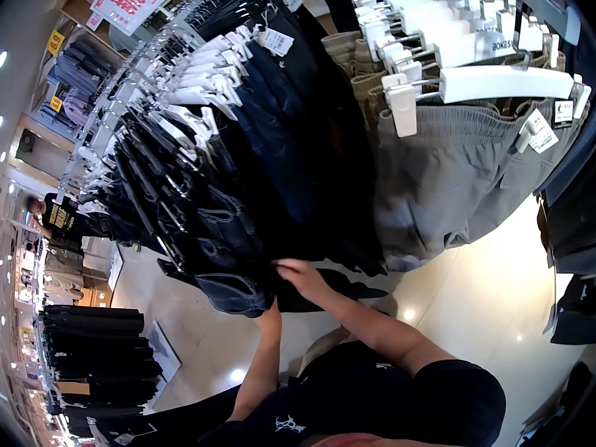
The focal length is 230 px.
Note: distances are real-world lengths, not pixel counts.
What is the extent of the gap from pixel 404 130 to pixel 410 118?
0.016m

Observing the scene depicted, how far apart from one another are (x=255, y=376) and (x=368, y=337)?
25.4 cm

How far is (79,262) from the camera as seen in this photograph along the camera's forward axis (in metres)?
1.642

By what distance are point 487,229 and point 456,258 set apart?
0.827m

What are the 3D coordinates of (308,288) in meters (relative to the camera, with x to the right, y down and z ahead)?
(0.019, 0.115, 0.397)

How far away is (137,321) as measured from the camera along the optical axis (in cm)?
156.3

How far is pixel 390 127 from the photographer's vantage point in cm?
18.4

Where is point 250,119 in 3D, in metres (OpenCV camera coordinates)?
(-0.064, -0.142, 0.285)

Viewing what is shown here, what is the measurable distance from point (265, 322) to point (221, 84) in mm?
462

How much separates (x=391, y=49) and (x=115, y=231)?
2.289 feet

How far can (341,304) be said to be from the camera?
1.245 feet

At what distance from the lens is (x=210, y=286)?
21.3cm

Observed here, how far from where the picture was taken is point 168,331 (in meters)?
1.713

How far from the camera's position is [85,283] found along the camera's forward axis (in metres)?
1.912

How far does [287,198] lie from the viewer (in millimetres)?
425

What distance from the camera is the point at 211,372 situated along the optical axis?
62.40 inches

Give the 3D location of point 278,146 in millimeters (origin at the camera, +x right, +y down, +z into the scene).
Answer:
(-28, -116, 329)

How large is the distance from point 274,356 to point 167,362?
1.925m
